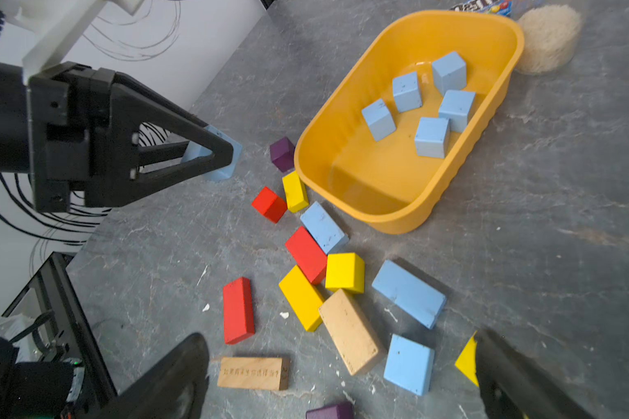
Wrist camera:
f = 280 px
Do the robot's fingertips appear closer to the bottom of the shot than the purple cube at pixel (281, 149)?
Yes.
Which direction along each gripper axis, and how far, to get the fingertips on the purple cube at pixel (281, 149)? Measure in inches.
It's 3.3 in left, 1.5 in down and 11.7 in forward.
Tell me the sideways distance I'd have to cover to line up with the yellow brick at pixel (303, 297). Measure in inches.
Approximately 1.5 in left.
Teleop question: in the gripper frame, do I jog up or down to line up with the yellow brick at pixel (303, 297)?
Shift down.
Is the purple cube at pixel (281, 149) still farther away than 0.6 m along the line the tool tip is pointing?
No
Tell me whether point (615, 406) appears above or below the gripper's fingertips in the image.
Point (615, 406) appears below the gripper's fingertips in the image.
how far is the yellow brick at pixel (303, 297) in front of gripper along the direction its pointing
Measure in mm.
About 142 mm along the axis.
